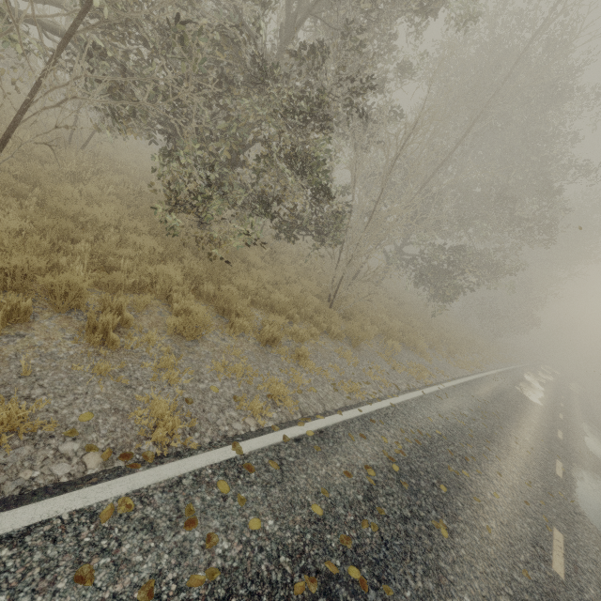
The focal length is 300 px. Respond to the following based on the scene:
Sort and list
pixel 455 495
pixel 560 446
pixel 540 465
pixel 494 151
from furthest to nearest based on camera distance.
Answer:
pixel 494 151
pixel 560 446
pixel 540 465
pixel 455 495

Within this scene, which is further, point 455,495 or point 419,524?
point 455,495

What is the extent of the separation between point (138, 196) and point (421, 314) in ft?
61.0

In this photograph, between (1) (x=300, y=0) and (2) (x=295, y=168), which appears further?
(1) (x=300, y=0)

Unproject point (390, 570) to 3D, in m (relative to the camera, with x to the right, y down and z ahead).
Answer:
(0.99, 3.00, 3.33)

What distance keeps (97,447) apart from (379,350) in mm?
8995

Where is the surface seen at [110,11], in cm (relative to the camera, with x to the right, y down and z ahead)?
(-404, -614, 639)

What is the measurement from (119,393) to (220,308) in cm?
319

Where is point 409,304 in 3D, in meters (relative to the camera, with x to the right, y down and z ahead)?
(7.83, 0.30, 21.50)

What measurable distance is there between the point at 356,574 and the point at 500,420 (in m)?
9.47

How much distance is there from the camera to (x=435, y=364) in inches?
509

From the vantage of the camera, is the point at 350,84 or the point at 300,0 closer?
the point at 300,0

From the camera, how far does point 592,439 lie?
15.5 m

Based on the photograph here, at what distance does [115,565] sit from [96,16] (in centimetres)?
1041

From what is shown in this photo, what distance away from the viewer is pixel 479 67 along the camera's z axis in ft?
54.3

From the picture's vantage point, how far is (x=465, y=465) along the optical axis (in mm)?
6254

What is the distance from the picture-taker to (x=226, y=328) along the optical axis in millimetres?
6414

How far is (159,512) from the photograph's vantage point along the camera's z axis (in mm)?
2719

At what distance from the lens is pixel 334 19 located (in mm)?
9867

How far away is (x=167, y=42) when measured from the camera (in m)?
6.47

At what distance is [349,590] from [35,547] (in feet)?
8.94

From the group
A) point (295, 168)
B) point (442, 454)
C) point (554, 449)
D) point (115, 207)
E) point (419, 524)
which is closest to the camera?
point (419, 524)

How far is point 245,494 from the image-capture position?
10.8 feet
